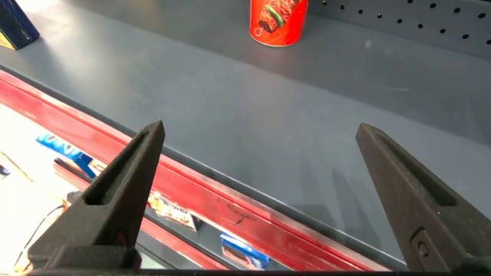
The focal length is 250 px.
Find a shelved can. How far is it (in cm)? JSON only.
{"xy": [277, 14], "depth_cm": 28.5}
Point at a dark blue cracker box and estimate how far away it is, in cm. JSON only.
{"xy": [19, 33], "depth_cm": 29.2}
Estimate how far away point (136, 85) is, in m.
0.277
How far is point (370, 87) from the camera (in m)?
0.265
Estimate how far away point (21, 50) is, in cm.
31.5
